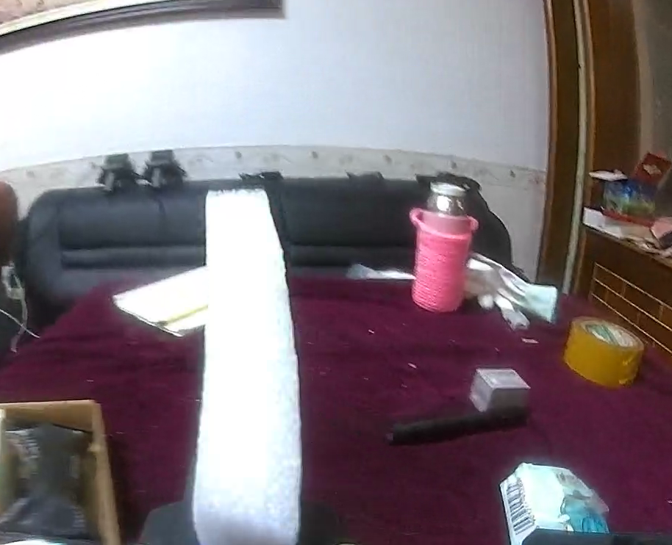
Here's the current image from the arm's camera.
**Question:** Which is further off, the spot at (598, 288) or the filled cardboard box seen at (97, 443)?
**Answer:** The spot at (598, 288).

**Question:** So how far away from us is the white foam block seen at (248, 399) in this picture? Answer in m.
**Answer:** 0.074 metres.

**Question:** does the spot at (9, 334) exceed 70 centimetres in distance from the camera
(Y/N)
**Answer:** Y.

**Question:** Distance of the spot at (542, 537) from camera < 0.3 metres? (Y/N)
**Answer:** Y.

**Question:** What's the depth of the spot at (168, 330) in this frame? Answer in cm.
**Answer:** 53.0 centimetres.

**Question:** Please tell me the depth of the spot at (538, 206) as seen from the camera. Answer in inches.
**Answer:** 78.5 inches.

